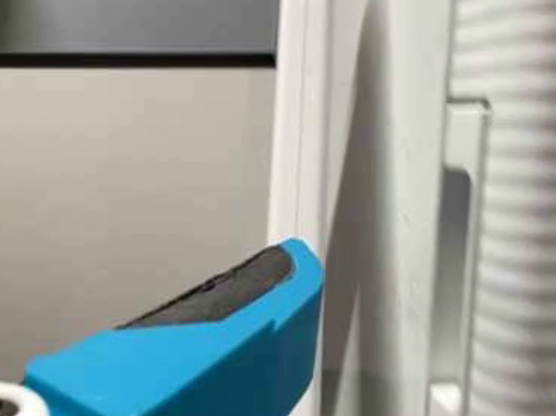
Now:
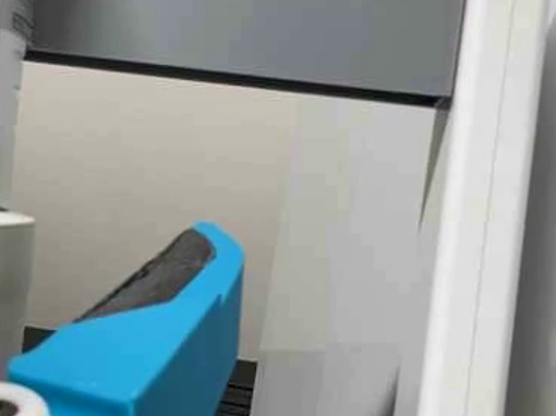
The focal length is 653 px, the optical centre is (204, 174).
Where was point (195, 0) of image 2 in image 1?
[95, 5]
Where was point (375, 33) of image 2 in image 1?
[221, 14]
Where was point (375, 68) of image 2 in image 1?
[223, 37]
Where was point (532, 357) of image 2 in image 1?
[373, 247]
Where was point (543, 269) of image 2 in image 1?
[372, 179]
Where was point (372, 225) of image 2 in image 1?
hidden
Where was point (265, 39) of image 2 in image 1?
[146, 26]
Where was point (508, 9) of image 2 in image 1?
out of view
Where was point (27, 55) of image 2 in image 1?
out of view
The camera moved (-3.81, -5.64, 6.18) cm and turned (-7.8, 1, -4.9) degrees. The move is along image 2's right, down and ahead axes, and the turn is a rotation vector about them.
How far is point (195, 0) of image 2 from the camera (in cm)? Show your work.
In image 1: (95, 5)
Lens distortion: small
With the camera's turn undone = (95, 5) rotated by (7.8, -1, 4.9) degrees = (97, -104)
Parallax in y = -104 - 0 = -104 px
Pixels from centre = -104 - 174 = -278 px
Depth = (focal length · move down - pixels from centre · move ahead) / parallax = (653 · (-5.64) - (-278) · 6.18) / (-104) = (-3682.92 - (-1718.04)) / (-104) = -1964.88 / (-104) = 18.9 cm
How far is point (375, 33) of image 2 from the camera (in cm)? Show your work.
In image 1: (221, 14)
Lens distortion: small
With the camera's turn undone = (221, 14) rotated by (7.8, -1, 4.9) degrees = (228, -82)
Parallax in x = 228 - 375 = -147 px
Pixels from centre = 228 - 204 = 24 px
Depth = (focal length · move right - pixels from centre · move ahead) / parallax = (653 · (-3.81) - 24 · 6.18) / (-147) = (-2487.93 - 148.32) / (-147) = -2636.25 / (-147) = 17.9 cm
